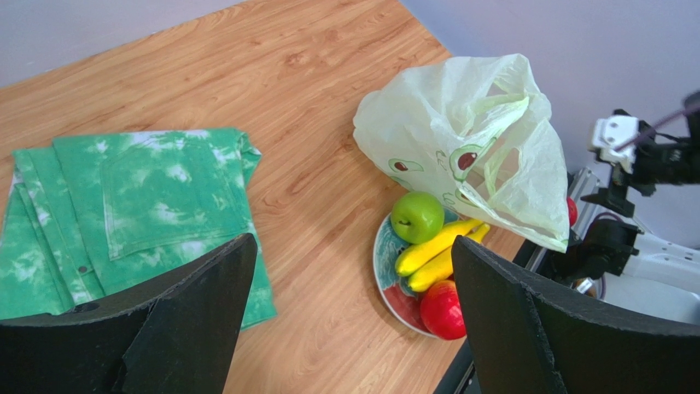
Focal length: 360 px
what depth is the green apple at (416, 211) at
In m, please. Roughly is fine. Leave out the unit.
0.51
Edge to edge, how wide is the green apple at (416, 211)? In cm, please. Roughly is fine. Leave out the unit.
8
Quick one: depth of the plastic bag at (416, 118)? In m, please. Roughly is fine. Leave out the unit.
0.41
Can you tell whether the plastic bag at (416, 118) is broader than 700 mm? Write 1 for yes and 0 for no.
0
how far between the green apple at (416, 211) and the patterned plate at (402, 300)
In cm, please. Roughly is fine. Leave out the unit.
14
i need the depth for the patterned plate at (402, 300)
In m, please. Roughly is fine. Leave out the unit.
0.53
